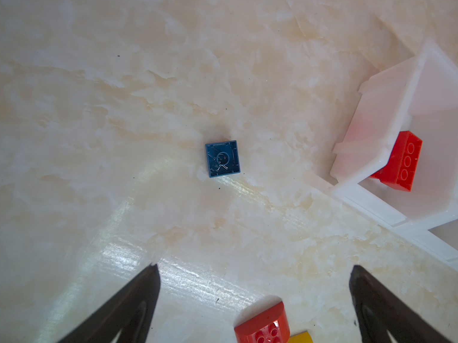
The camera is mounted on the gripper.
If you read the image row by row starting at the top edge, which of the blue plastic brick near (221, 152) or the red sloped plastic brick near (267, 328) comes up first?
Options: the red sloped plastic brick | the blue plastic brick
the blue plastic brick
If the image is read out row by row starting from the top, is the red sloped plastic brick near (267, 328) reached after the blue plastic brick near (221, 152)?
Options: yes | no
yes
